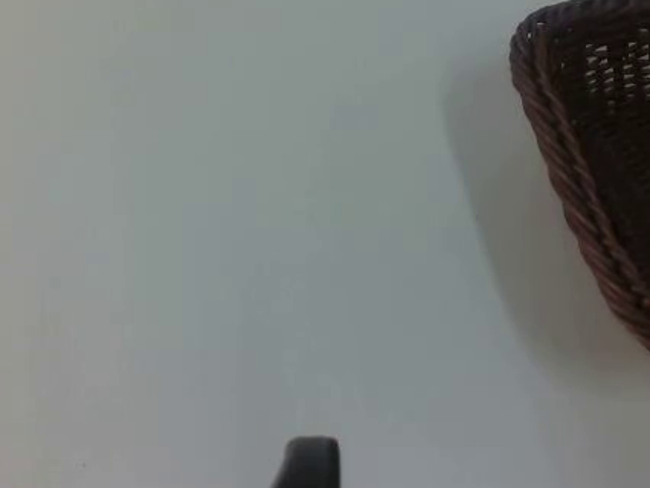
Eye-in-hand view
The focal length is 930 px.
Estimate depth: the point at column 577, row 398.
approx. 0.425 m

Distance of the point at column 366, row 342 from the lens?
approx. 0.440 m

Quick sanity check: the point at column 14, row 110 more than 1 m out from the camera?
no

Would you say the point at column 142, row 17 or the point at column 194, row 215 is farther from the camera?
the point at column 142, row 17

